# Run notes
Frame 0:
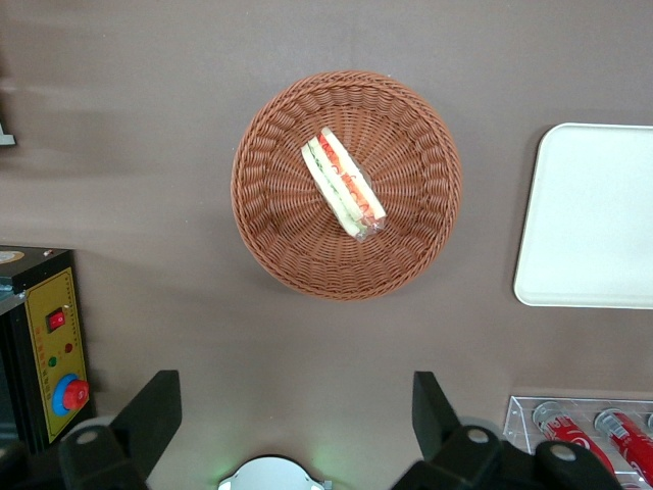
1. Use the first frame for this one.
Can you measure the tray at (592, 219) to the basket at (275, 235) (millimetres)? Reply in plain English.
Close to 455 millimetres.
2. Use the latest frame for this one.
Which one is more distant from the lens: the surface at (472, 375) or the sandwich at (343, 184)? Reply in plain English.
My answer is the surface at (472, 375).
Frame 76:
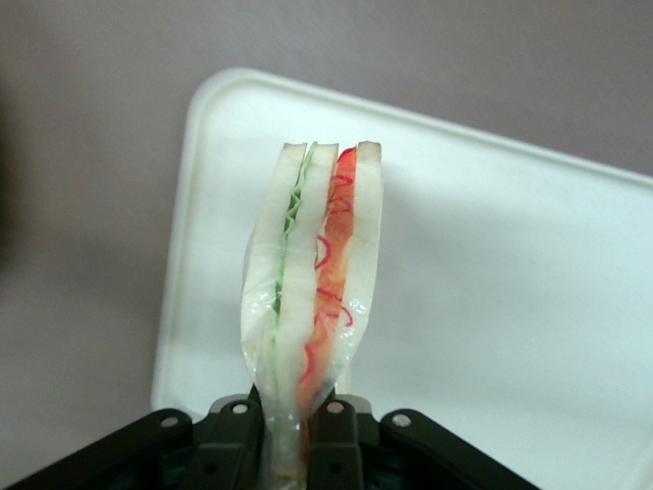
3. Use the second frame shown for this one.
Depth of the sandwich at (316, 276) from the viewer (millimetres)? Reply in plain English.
Maybe 141 millimetres.
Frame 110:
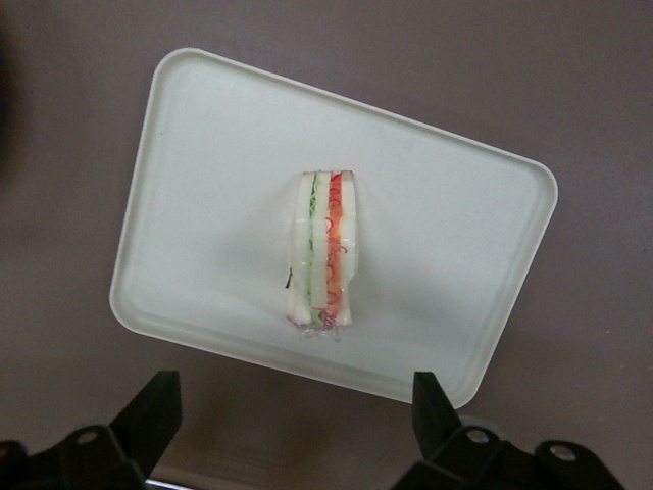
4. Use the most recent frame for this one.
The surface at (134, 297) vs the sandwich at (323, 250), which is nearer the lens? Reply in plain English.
Should be the sandwich at (323, 250).
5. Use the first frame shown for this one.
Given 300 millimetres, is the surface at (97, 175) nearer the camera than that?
no
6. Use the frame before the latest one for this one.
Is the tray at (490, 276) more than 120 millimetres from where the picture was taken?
yes
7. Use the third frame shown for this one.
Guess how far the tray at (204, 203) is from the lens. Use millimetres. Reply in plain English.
I'd estimate 367 millimetres.
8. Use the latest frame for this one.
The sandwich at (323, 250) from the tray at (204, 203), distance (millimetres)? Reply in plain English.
Estimated: 133 millimetres.
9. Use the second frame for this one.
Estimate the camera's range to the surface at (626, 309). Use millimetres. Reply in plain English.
Roughly 265 millimetres from the viewpoint.
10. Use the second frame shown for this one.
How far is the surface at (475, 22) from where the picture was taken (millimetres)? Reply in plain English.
Somewhere near 218 millimetres.
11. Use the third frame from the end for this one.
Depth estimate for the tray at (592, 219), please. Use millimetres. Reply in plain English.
It's 568 millimetres away.
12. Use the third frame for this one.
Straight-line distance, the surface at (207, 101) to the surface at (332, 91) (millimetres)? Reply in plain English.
approx 110 millimetres
